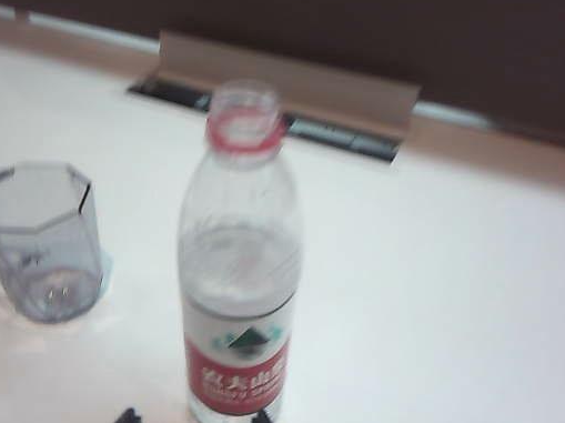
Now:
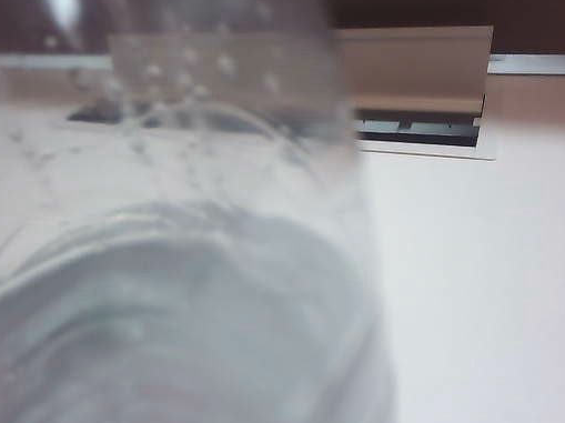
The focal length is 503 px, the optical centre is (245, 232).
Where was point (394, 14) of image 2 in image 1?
[363, 63]
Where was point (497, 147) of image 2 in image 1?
[404, 165]
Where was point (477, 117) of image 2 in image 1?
[399, 143]
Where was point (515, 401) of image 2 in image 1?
[365, 291]
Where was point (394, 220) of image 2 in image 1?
[333, 200]
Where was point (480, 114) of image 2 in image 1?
[401, 141]
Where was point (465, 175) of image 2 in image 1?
[379, 180]
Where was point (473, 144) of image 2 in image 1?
[391, 160]
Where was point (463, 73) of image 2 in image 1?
[398, 112]
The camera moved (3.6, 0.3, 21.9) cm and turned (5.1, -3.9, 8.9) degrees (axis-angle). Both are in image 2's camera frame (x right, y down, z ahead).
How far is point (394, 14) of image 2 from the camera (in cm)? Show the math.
Same point in image 1: (363, 63)
Lens distortion: small
Without the rotation = (363, 63) rotated by (-5.1, 3.9, -8.9) degrees = (372, 91)
Disparity in y = 91 - 14 = 77 px
Pixels from centre = 91 - 232 = -141 px
Depth = (focal length · move down - pixels from centre · move ahead) / disparity = (503 · 0.3 - (-141) · 21.9) / 77 = (150.9 - (-3087.9)) / 77 = 3238.8 / 77 = 42.1 cm
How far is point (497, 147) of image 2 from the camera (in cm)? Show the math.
Same point in image 1: (404, 165)
Lens distortion: small
Without the rotation = (404, 165) rotated by (-5.1, 3.9, -8.9) degrees = (431, 182)
Disparity in x = 431 - 497 = -66 px
Pixels from centre = 431 - 245 = 186 px
Depth = (focal length · move right - pixels from centre · move ahead) / disparity = (503 · 3.6 - 186 · 21.9) / (-66) = (1810.8 - 4073.4) / (-66) = -2262.6 / (-66) = 34.3 cm
